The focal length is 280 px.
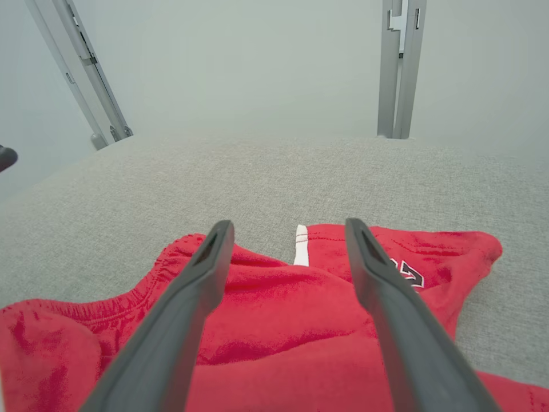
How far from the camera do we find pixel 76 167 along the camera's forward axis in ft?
1.621

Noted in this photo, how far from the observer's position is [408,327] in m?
0.065

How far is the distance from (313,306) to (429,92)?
0.601 meters

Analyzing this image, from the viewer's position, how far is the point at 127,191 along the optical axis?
1.220ft

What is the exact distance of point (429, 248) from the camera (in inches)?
7.85

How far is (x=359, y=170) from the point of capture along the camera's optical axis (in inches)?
12.63

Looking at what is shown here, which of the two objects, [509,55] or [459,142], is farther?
[459,142]

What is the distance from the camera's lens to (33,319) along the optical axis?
147 millimetres

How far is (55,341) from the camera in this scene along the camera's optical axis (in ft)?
0.478

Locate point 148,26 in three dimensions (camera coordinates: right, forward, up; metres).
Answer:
(-0.377, 0.837, 0.539)

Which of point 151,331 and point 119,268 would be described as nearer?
point 151,331

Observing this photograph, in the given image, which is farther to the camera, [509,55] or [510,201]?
[509,55]

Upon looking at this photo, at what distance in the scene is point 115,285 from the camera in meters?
0.243

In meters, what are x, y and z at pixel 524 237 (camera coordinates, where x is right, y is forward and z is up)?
(0.192, 0.209, -0.024)

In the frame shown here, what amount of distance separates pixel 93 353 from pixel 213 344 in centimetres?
6.2

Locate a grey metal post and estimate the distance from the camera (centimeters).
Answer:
[400,69], 59.7 centimeters

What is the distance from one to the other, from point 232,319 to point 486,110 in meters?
0.651

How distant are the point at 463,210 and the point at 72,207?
446mm
